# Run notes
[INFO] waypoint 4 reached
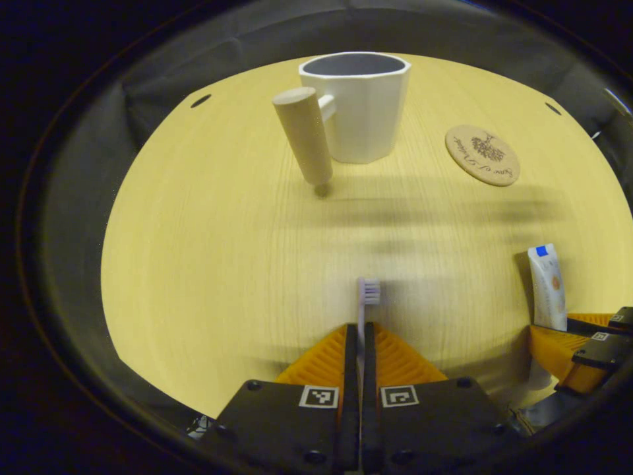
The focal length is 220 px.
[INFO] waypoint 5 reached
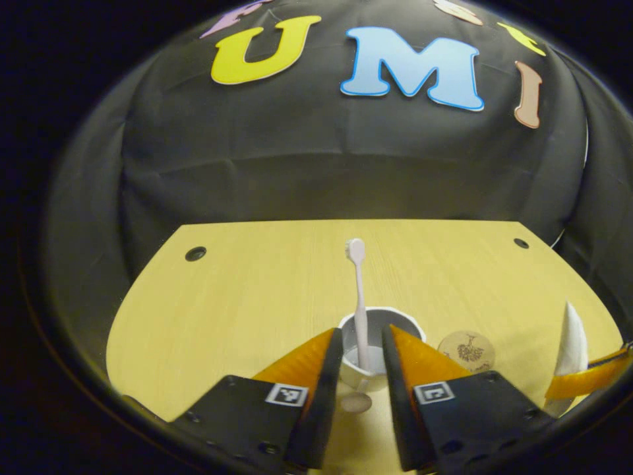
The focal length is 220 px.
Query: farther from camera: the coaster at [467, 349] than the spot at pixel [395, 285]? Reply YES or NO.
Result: NO
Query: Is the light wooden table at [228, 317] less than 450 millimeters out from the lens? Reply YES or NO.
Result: YES
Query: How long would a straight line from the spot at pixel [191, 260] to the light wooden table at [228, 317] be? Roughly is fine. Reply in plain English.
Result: Straight-line distance, the spot at pixel [191, 260] to the light wooden table at [228, 317]: 226 millimeters.
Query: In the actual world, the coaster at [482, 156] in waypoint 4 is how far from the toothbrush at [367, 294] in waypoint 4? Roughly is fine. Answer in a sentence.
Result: From the coaster at [482, 156] in waypoint 4 to the toothbrush at [367, 294] in waypoint 4 it is 189 millimeters.
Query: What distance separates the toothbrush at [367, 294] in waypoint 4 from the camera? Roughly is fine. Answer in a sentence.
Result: The estimated depth of the toothbrush at [367, 294] in waypoint 4 from the camera is 130 millimeters.
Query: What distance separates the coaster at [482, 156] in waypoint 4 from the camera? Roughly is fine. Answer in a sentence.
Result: The z-distance from the camera to the coaster at [482, 156] in waypoint 4 is 147 millimeters.
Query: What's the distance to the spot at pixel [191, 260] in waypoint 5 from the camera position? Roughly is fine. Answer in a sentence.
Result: The spot at pixel [191, 260] in waypoint 5 lies at roughly 445 millimeters from the camera.
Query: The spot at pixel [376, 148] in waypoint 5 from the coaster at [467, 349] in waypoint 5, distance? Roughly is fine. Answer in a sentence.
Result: The distance separating the spot at pixel [376, 148] in waypoint 5 and the coaster at [467, 349] in waypoint 5 is roughly 524 millimeters.
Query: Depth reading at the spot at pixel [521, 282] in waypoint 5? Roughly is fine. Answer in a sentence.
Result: Relative to the camera, the spot at pixel [521, 282] in waypoint 5 sits at a depth of 295 millimeters.
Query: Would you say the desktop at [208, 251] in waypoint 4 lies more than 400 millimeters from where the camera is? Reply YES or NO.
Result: NO
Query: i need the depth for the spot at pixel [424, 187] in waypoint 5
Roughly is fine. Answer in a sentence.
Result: Measured from the camera, the spot at pixel [424, 187] in waypoint 5 is 518 millimeters away.
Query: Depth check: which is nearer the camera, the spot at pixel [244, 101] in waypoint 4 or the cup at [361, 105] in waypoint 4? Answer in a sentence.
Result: Weighing the spot at pixel [244, 101] in waypoint 4 against the cup at [361, 105] in waypoint 4 for camera distance, the nearer is the cup at [361, 105] in waypoint 4.
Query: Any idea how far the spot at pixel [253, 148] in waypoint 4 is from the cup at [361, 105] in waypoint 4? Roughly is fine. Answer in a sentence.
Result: In the real scene, the spot at pixel [253, 148] in waypoint 4 and the cup at [361, 105] in waypoint 4 are separated by 141 millimeters, point to point.
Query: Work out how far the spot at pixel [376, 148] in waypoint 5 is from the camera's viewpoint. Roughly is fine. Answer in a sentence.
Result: Seen from the camera, the spot at pixel [376, 148] in waypoint 5 lies at a depth of 472 millimeters.
